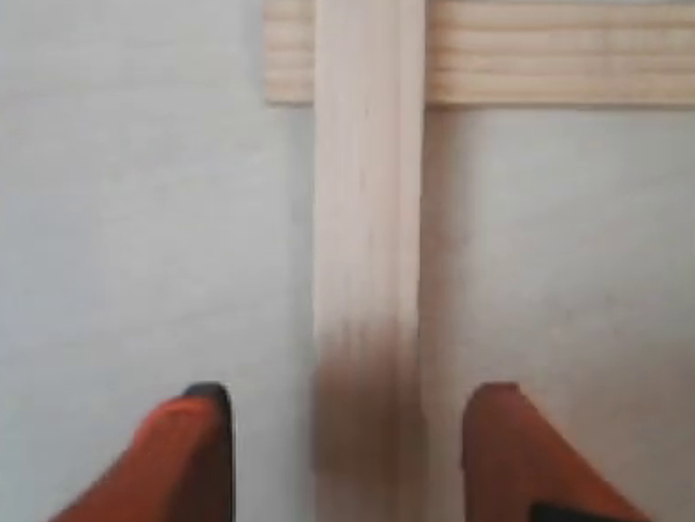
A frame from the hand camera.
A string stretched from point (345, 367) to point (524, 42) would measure 0.063 m.
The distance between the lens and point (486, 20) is 0.148 m.
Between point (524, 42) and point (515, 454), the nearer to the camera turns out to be point (515, 454).
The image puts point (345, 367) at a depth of 0.137 m.
